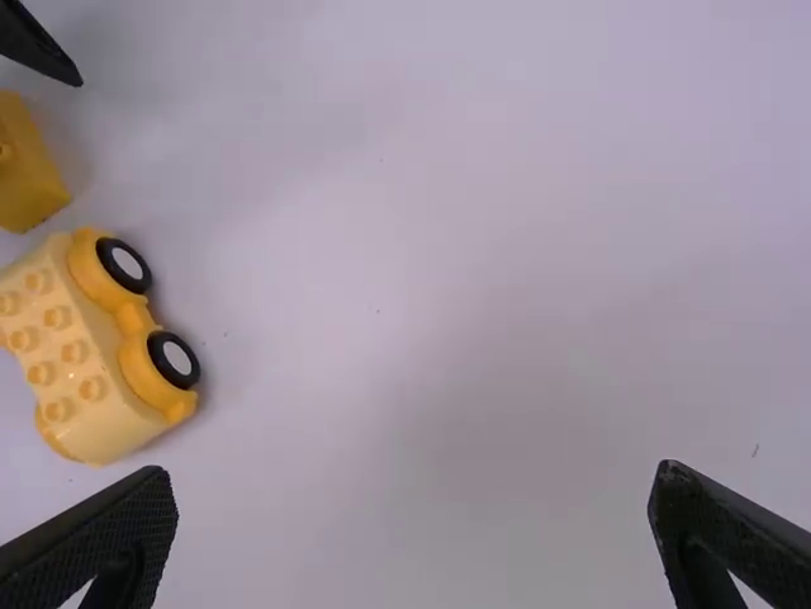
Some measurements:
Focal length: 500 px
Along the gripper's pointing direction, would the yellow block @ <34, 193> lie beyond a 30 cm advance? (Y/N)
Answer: N
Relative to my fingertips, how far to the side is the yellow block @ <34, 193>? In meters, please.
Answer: 0.172 m left, approximately.
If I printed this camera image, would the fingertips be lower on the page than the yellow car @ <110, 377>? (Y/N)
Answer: Y.
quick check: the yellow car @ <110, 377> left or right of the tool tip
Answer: Pretty sure it's left.
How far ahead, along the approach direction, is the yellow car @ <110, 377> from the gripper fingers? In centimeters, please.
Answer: That'd be 8.7 cm.
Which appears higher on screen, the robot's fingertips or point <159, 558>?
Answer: The robot's fingertips are higher in the picture.
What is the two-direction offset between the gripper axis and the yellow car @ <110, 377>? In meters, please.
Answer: It's 0.114 m left and 0.032 m down.
